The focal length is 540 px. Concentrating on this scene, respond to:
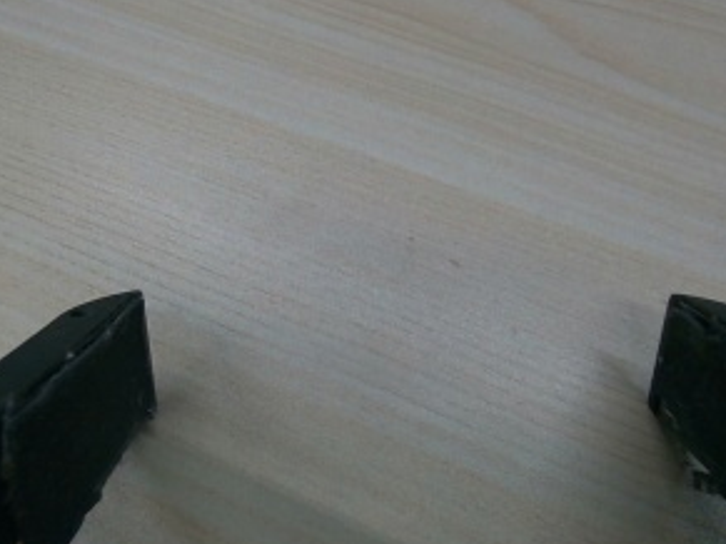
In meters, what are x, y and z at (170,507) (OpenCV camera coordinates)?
(-0.033, 0.040, 0.091)

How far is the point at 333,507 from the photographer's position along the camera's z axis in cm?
9.1

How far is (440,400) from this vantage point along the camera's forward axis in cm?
10.0

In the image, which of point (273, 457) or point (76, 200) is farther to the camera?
point (76, 200)

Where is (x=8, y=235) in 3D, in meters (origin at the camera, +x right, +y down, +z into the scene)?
(-0.076, -0.008, 0.115)

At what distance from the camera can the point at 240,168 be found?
0.406 feet

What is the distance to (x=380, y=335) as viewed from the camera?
0.106 m

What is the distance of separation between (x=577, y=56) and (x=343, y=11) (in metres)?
0.064

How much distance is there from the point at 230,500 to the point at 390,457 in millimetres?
28

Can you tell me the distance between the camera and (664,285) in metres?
0.113

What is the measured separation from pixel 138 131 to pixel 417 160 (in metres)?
0.067

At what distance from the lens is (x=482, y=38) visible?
145 millimetres

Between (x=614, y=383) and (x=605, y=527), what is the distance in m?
0.026

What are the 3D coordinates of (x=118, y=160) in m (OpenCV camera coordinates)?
(-0.056, -0.026, 0.124)

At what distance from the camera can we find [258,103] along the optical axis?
0.437 feet

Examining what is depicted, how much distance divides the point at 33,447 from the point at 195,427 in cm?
4.2

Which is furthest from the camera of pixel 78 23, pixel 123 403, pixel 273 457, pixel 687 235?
pixel 78 23

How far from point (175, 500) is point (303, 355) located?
0.033 metres

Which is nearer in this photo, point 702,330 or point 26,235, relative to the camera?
point 702,330

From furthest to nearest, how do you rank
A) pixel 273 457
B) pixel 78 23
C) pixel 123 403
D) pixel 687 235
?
pixel 78 23 > pixel 687 235 > pixel 273 457 > pixel 123 403

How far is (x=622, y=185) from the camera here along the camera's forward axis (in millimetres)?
124

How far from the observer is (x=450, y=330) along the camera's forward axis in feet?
0.351

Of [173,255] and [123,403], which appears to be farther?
[173,255]
